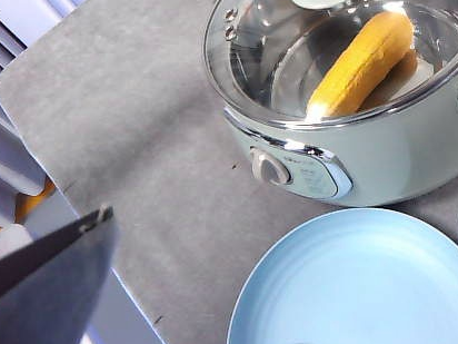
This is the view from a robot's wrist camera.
1. Which direction, left or right, do you sweep the yellow-orange corn located at (359, 65) to get it closer to the gripper, as the camera sees it?
left
2. A person stands in front of the camera, facing it. Which of their hands, right or left, is farther from the plate located at (364, 303)?
right
